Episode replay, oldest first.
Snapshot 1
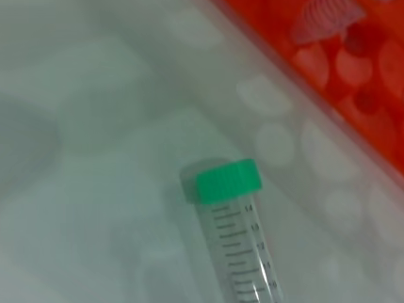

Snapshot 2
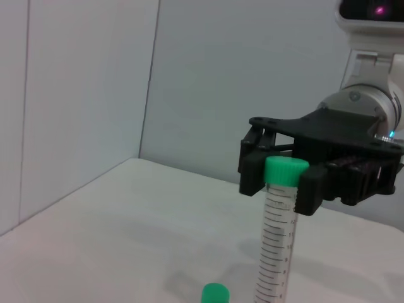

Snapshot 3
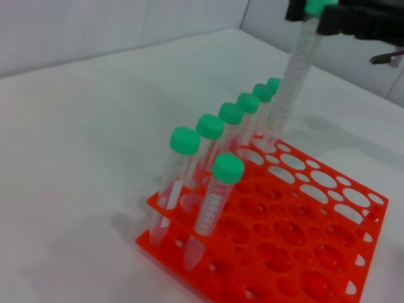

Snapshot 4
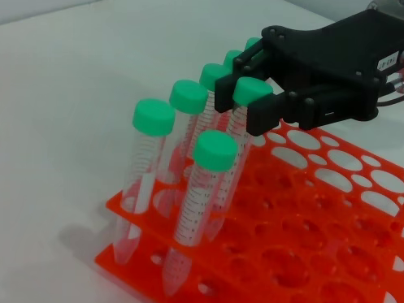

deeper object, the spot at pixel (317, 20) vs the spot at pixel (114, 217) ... The spot at pixel (317, 20)
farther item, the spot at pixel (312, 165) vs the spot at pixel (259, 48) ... The spot at pixel (312, 165)
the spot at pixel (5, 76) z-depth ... 462 mm
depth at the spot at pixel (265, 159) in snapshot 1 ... 212 mm
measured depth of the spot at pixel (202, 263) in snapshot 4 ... 265 mm
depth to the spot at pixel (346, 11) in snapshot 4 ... 901 mm
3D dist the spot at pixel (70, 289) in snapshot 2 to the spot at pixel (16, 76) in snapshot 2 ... 252 mm
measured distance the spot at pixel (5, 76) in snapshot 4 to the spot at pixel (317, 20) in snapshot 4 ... 591 mm
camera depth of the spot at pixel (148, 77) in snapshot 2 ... 830 mm
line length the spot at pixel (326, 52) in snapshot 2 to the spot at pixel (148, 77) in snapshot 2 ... 364 mm
